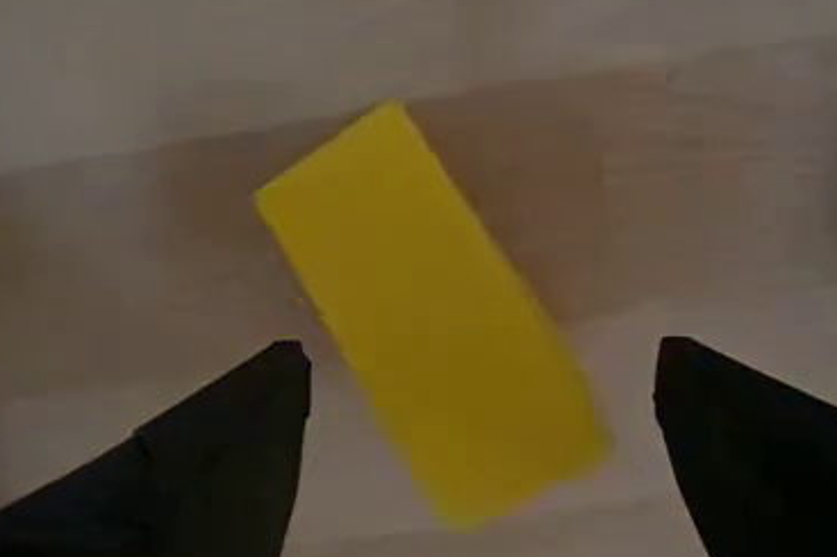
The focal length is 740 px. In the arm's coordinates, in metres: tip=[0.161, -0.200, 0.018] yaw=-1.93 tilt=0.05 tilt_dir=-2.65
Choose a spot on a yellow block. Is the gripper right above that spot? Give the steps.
Yellow block: at (428, 312)
Spot straight below the gripper: (480, 347)
Error right in the picture ≈ -0.008 m
Error up in the picture ≈ 0.004 m
Picture right, in the arm's axes = (cos(yaw), sin(yaw)) = (cos(-1.93), sin(-1.93)) = (-0.352, -0.936)
Picture up, in the arm's axes = (-sin(yaw), cos(yaw)) = (0.936, -0.352)
Move = error right · picture right + error up · picture up = -0.008 · (-0.352, -0.936) + 0.004 · (0.936, -0.352) = (0.007, 0.006) m
New position = tip + move = (0.161, -0.200) + (0.007, 0.006) = (0.168, -0.194) m
Length of the move = √(0.007² + 0.006²) = 0.009 m
Lined up (within 0.02 m)? 0.009 < 0.02, so yes
